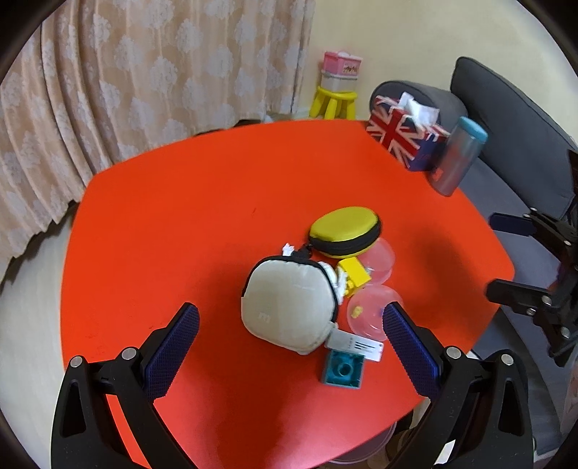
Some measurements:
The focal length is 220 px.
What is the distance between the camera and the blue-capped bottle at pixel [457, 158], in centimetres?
29.6 centimetres.

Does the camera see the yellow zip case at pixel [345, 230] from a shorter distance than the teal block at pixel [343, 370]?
No.

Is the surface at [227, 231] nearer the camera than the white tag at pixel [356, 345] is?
No.

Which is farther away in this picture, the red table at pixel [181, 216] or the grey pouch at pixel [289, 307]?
The red table.

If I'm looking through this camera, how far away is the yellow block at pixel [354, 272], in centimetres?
20.9 centimetres.

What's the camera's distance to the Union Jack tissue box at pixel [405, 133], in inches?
14.0 inches.

